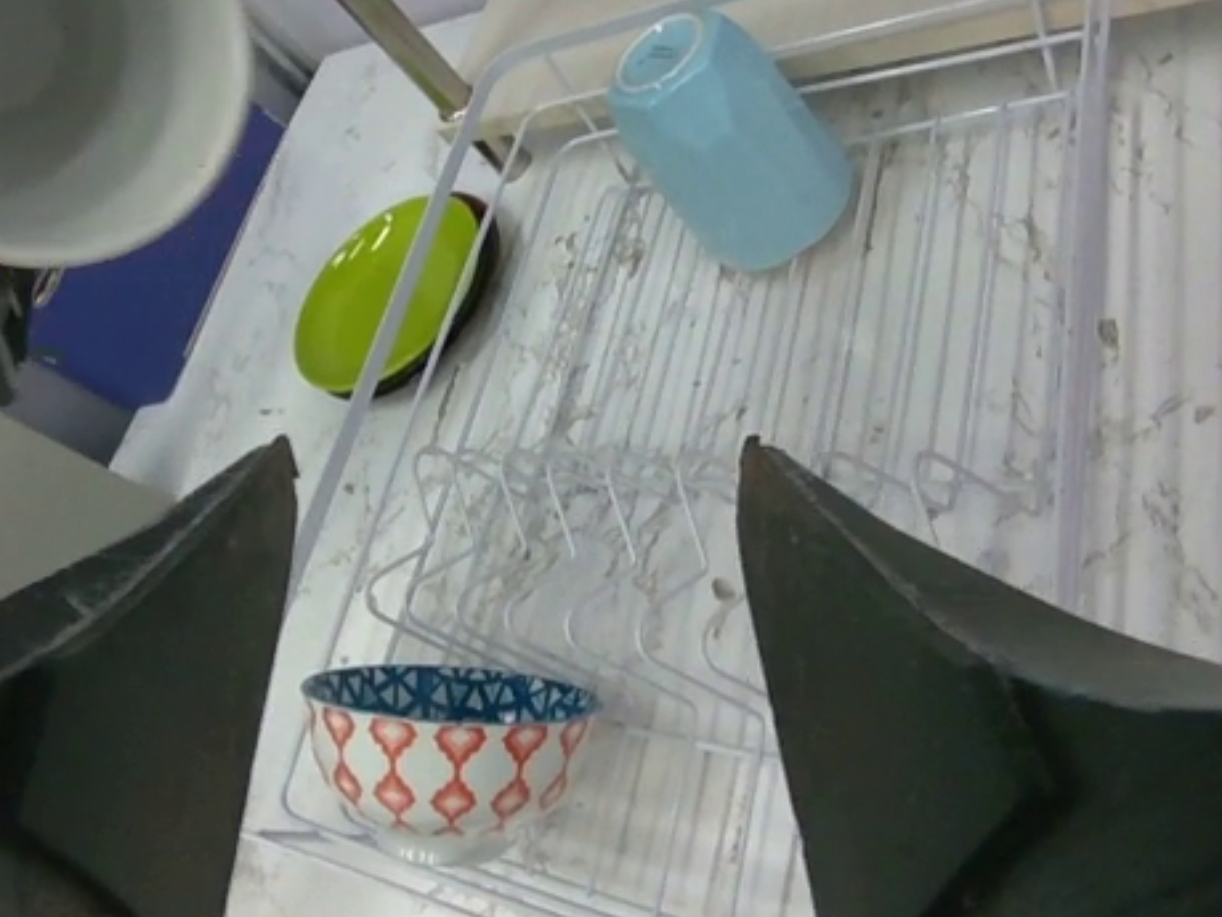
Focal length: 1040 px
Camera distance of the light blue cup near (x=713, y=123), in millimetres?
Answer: 448
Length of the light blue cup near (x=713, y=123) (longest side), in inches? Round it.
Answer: 5
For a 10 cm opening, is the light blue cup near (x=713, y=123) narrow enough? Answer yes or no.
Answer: yes
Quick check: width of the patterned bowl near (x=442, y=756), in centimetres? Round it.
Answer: 9
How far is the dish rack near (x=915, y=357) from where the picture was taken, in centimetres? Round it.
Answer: 46
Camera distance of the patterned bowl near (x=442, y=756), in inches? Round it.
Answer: 14
